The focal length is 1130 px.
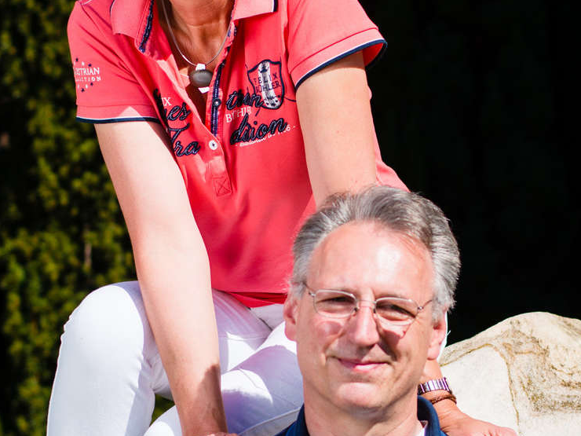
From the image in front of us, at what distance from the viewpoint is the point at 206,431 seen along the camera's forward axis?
221 cm

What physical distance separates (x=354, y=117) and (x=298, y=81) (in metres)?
0.14

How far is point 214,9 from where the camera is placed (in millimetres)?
2461

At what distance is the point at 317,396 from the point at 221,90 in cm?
73

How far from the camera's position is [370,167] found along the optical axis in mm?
2370

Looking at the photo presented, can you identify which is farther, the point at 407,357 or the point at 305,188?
the point at 305,188

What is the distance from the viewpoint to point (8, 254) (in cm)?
600

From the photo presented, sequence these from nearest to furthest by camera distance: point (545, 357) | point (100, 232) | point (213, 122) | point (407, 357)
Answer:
point (407, 357), point (213, 122), point (545, 357), point (100, 232)

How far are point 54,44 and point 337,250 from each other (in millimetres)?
4202

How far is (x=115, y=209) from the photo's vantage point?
5.81m

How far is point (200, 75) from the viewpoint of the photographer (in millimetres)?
2469

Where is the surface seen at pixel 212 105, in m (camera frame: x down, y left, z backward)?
(-0.24, 0.17, -2.45)

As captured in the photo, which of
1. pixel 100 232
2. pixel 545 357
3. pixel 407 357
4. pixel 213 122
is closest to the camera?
pixel 407 357

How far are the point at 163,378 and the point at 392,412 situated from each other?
57 centimetres

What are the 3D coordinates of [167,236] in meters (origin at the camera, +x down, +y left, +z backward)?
(0.04, 0.26, -2.38)

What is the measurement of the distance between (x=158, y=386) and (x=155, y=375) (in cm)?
4

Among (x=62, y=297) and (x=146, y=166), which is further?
(x=62, y=297)

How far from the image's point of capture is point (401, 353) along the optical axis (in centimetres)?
205

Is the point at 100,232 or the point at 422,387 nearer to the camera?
the point at 422,387

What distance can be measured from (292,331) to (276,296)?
368mm

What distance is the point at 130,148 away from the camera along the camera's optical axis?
2.47 metres

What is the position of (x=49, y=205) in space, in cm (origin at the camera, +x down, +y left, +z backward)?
(-7, 125, -591)

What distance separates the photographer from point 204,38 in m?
2.50
